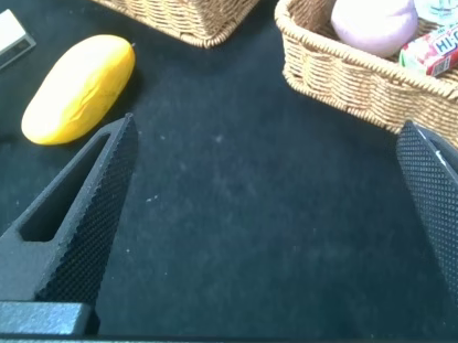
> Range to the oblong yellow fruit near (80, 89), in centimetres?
Around 30.2 cm.
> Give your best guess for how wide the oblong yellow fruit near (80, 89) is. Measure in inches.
Around 2.4 in.
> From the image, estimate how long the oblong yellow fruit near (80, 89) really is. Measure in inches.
Around 4.6 in.
